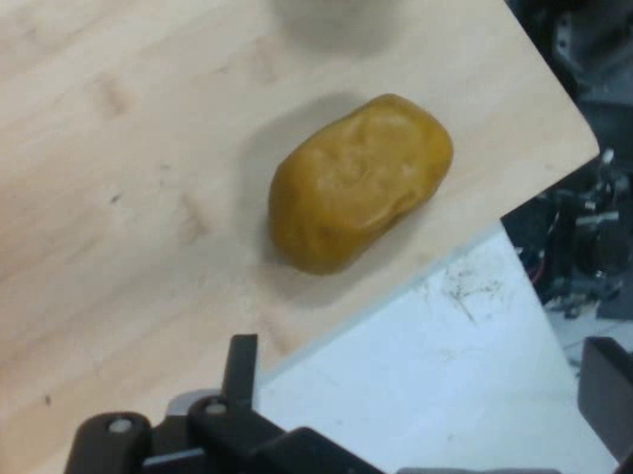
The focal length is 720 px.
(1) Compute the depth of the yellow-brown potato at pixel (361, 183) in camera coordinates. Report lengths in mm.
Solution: 307 millimetres.
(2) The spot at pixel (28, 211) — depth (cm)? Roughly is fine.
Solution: 34 centimetres.
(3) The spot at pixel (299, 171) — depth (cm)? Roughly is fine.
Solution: 31 centimetres.
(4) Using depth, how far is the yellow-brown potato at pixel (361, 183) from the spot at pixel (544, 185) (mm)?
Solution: 110 millimetres.
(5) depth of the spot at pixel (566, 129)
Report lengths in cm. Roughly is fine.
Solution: 37 centimetres.
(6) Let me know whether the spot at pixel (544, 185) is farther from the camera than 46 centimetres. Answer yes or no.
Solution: No.
